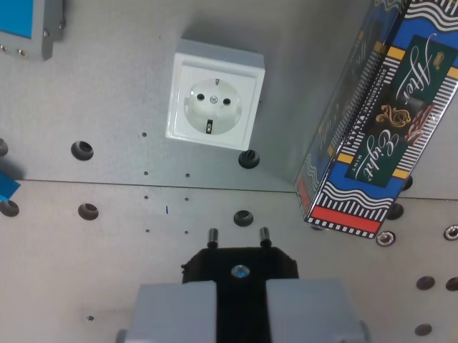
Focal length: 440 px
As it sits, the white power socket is 5.0 centimeters tall.
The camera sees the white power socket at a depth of 30.6 centimeters.
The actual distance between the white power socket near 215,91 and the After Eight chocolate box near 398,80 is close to 12.0 centimeters.
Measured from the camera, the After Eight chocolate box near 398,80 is 27.9 centimeters away.
